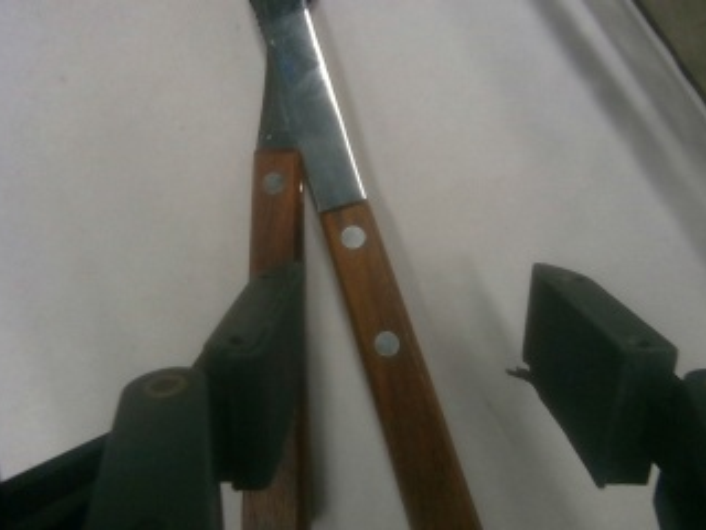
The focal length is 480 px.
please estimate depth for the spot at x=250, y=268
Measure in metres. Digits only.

0.130

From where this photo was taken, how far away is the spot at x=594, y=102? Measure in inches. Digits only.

5.2

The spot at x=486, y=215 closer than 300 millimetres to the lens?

yep

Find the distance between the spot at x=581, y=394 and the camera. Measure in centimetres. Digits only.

7.6

